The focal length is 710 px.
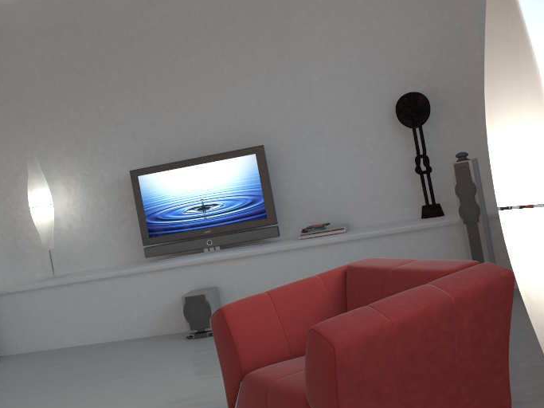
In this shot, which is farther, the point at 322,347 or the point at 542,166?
the point at 322,347

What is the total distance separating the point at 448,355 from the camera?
2791 mm

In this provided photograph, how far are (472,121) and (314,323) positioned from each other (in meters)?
3.59

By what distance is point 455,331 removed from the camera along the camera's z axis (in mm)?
2794

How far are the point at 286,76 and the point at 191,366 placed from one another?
2.96 metres

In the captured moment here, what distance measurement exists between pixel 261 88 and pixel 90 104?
180cm

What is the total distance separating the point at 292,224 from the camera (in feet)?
22.4

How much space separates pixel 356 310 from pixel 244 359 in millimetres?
805

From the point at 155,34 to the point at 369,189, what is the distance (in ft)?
8.54

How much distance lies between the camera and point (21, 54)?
7.29 m

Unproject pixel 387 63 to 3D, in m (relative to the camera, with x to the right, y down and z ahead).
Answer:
(1.07, -1.30, 6.54)

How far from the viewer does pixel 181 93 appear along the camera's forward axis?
22.8 feet

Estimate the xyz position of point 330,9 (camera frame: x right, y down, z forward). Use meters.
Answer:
(0.55, -1.83, 6.60)

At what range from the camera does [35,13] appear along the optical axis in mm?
7226

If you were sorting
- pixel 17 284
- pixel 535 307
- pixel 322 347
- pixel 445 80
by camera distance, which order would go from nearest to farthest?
1. pixel 535 307
2. pixel 322 347
3. pixel 445 80
4. pixel 17 284

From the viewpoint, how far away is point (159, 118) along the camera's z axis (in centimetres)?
703

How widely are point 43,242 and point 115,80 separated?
1.78m

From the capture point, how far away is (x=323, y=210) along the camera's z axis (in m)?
6.76

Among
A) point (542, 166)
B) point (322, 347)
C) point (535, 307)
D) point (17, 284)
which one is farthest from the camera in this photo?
point (17, 284)

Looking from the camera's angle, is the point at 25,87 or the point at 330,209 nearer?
the point at 330,209

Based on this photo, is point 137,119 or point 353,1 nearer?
point 353,1

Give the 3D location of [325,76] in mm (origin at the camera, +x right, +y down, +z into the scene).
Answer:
(503, -1208, 6662)

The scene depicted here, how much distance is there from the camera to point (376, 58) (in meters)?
6.56
